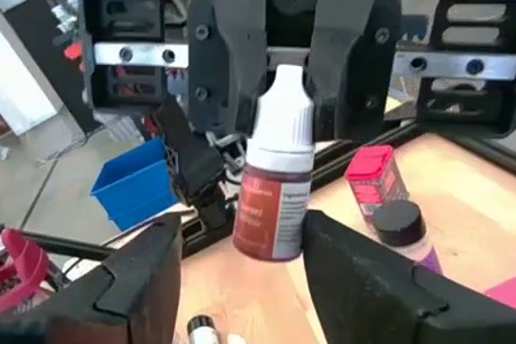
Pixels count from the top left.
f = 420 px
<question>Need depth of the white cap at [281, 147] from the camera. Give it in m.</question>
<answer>0.103 m, roughly.</answer>
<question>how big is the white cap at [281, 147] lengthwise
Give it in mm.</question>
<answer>Somewhere around 27 mm.</answer>
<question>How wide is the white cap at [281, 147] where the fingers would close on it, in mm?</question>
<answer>Somewhere near 14 mm.</answer>
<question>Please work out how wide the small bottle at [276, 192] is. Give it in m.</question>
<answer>0.016 m wide.</answer>
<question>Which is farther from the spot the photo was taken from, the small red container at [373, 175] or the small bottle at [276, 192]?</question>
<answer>The small red container is further.</answer>
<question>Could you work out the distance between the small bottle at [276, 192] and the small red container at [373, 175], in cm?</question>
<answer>About 45.3 cm apart.</answer>
